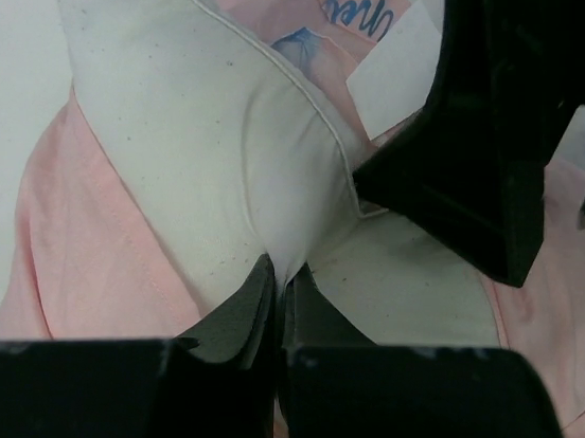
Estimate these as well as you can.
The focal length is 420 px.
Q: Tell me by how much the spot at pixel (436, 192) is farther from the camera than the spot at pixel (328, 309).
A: 6.2 centimeters.
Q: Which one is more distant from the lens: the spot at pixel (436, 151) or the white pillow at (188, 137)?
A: The white pillow at (188, 137).
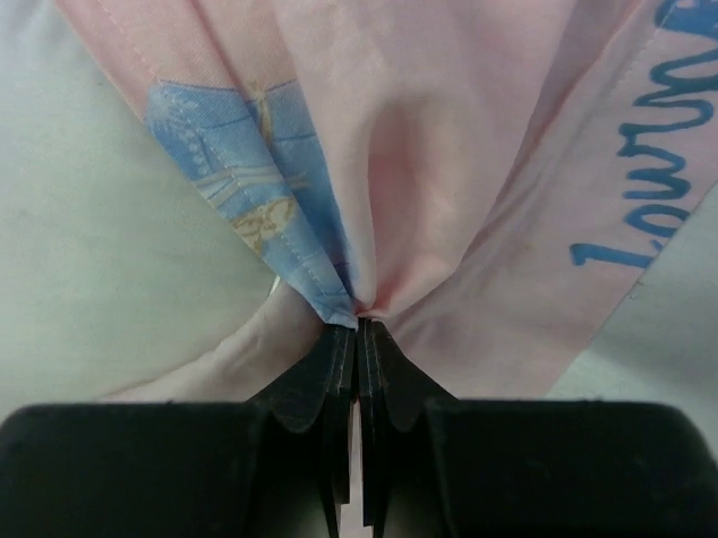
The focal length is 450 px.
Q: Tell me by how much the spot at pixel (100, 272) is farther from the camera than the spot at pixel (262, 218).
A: 2.4 centimeters.
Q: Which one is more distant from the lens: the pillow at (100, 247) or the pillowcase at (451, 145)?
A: The pillow.
